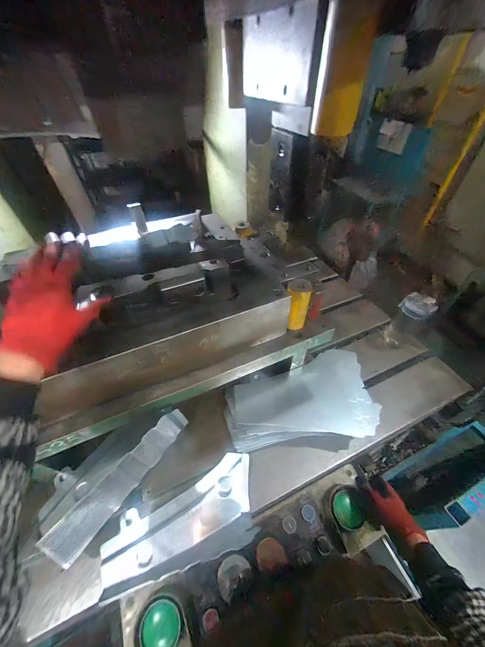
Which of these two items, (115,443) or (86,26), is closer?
(115,443)

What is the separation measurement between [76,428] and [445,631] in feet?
2.00

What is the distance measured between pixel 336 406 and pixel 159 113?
1.52 metres

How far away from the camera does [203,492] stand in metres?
0.50

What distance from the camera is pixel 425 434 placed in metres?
0.86

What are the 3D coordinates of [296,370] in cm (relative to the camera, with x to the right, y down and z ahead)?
(14.4, 12.5, 63.3)

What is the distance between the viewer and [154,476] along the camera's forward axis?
513mm

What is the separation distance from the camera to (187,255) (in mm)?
449

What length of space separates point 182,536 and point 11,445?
15.63 inches

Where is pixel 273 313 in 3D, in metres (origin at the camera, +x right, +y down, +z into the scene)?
(0.062, -0.020, 0.485)

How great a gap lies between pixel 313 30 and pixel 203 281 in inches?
13.06

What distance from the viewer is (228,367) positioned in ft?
1.67

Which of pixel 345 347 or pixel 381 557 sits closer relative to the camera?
pixel 381 557

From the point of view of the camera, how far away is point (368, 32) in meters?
0.24

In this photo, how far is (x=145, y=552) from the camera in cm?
44.7

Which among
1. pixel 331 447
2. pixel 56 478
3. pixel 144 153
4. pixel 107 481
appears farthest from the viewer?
pixel 144 153

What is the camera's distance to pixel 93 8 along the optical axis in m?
0.84

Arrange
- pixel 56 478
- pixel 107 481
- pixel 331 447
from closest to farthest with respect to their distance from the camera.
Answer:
pixel 107 481 < pixel 56 478 < pixel 331 447

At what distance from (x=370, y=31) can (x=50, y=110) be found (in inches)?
51.29

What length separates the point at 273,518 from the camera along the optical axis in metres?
0.53

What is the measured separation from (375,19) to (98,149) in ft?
4.68

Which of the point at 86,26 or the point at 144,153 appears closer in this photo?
the point at 86,26

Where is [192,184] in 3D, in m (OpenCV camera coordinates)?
(-0.290, -0.806, 1.390)
